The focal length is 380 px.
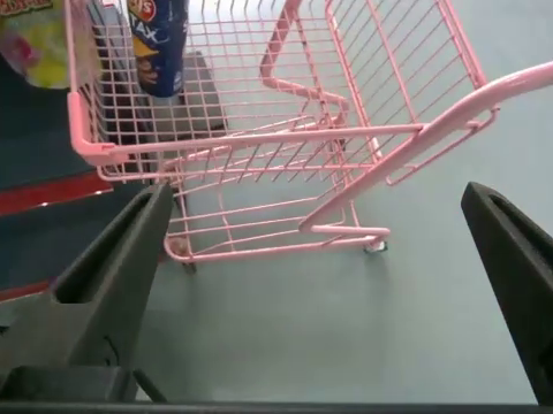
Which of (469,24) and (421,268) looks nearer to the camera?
(421,268)

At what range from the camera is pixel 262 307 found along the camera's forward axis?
110.0cm

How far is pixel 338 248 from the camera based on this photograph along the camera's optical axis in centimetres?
118.2

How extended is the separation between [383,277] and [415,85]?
2.487 ft

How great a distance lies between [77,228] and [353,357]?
83.3 centimetres

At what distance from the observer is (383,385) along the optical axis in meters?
1.080

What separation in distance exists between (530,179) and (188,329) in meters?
1.298

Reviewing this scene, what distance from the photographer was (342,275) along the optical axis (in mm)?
1159

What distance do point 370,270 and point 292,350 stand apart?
0.339 metres

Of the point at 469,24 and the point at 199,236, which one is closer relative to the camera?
the point at 199,236

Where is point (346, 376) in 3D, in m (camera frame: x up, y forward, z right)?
(-0.489, 1.077, 0.200)

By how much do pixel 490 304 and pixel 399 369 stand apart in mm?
373

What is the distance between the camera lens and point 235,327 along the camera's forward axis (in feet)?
3.535

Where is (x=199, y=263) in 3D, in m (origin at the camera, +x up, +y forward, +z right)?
(-0.168, 1.109, -0.223)

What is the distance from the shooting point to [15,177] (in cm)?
59.8

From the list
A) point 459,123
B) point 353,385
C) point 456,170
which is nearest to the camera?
point 459,123

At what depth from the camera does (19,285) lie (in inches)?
36.68

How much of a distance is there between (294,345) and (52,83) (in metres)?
0.865

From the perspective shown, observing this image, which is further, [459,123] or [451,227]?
[451,227]

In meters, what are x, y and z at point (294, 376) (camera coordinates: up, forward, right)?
(-0.481, 1.062, 0.051)

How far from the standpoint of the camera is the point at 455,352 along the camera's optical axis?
1.132 meters

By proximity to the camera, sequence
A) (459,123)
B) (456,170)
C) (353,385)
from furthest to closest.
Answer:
1. (456,170)
2. (353,385)
3. (459,123)

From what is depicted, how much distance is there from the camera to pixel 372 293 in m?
1.154
